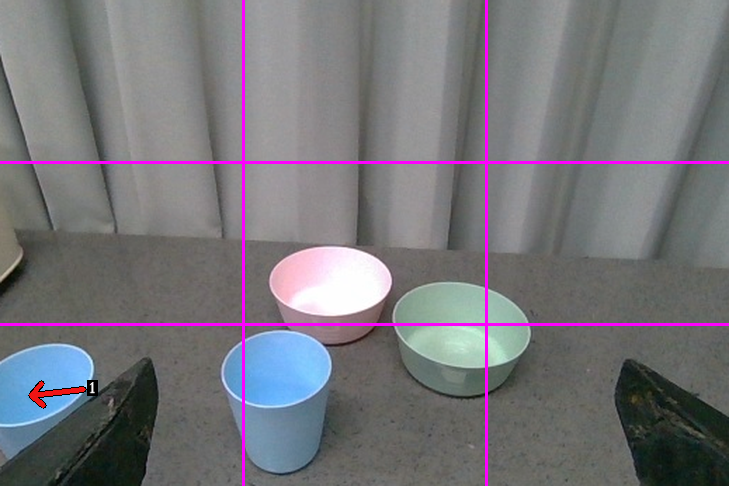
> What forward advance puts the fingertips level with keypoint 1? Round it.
8 inches
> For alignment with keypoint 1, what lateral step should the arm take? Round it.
left by 9 inches
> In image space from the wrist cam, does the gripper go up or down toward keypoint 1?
down
